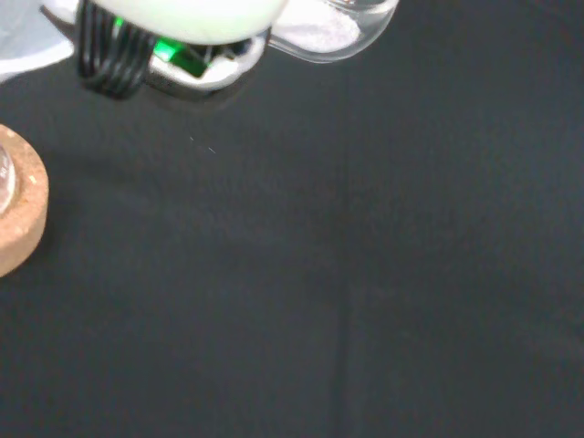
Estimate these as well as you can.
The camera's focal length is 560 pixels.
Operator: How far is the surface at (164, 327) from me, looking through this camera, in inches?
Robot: 11.5 inches
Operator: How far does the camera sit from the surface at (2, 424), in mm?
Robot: 241 millimetres
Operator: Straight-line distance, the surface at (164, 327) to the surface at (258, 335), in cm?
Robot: 5.2 centimetres
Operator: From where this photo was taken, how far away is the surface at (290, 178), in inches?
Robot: 14.9 inches
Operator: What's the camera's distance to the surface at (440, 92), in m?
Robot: 0.502 metres
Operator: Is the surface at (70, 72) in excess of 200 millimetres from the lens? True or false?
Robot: true
